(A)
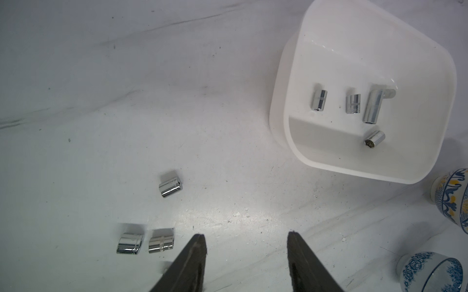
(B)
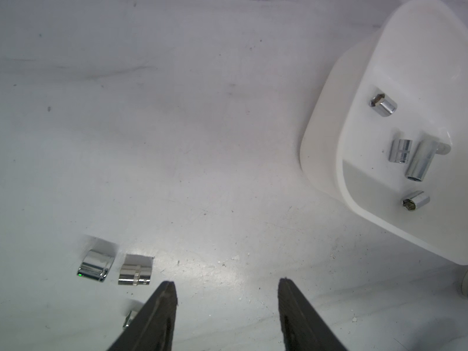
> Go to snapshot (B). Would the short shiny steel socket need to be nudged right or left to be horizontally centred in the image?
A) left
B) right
A
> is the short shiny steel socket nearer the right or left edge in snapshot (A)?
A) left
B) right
B
